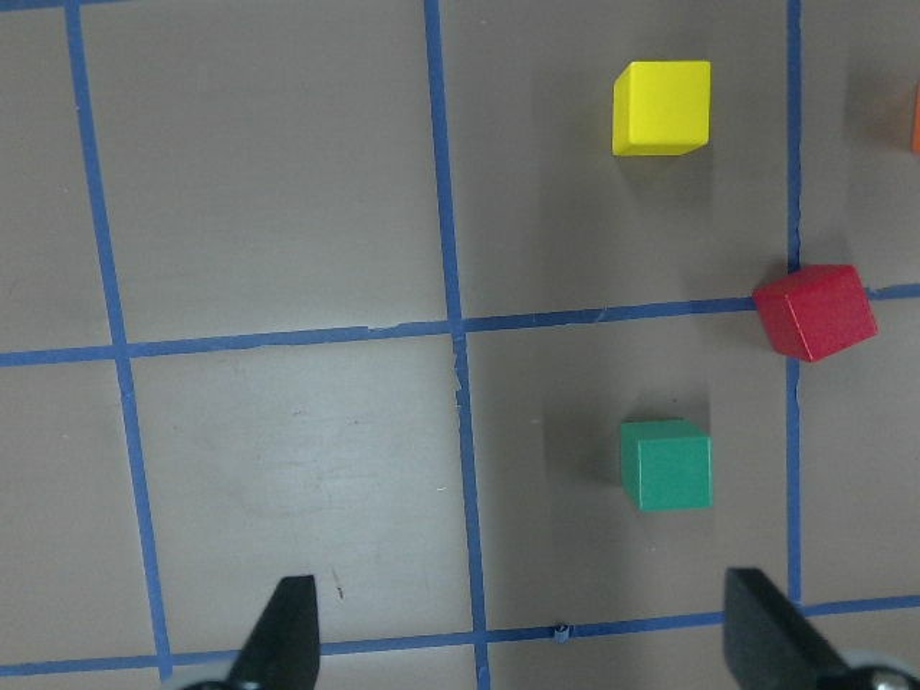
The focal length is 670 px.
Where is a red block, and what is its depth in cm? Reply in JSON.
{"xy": [815, 312], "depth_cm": 42.7}
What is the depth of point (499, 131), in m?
0.456
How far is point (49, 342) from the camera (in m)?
0.472
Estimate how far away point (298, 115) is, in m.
0.453
